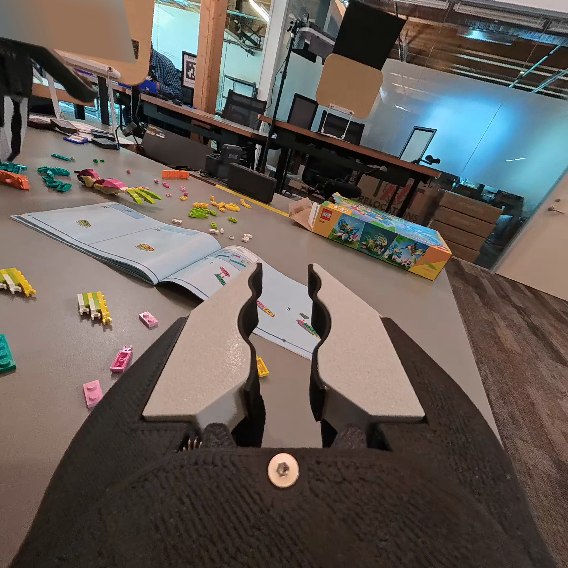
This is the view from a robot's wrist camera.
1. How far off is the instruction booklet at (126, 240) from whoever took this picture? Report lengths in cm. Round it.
It's roughly 32 centimeters from the lens.
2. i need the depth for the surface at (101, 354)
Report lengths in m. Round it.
0.19 meters, roughly.
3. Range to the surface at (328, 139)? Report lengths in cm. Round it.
I'd estimate 164 centimeters.
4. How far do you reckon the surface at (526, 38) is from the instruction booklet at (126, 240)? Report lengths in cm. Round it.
The distance is about 440 centimeters.
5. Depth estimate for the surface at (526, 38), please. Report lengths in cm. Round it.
I'd estimate 274 centimeters.
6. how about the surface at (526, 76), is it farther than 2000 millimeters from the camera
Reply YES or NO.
YES
